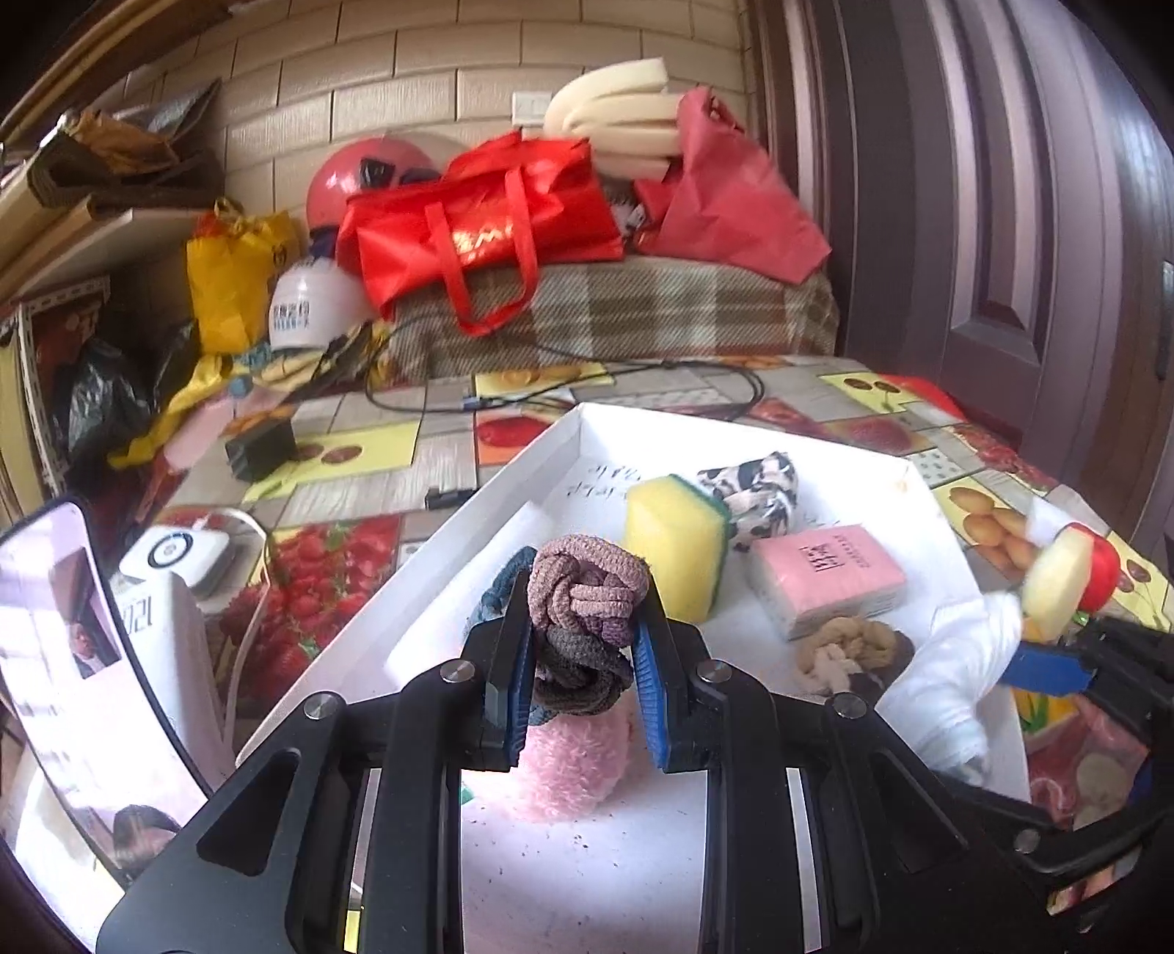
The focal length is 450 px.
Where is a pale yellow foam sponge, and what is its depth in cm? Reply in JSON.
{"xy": [674, 525], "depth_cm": 17.3}
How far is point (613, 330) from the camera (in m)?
0.644
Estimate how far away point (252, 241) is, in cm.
54.7
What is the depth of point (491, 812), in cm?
12.0
